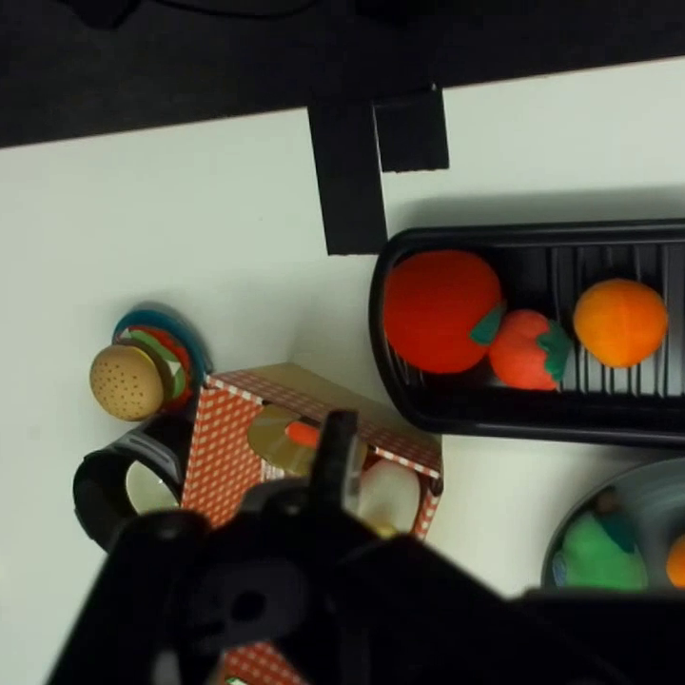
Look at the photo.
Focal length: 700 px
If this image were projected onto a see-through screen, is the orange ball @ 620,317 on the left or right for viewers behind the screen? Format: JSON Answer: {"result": "left"}
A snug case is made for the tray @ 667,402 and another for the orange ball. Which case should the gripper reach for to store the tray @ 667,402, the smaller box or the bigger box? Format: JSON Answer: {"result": "the bigger box"}
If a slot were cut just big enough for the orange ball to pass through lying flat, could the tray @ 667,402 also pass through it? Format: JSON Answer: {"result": "no"}
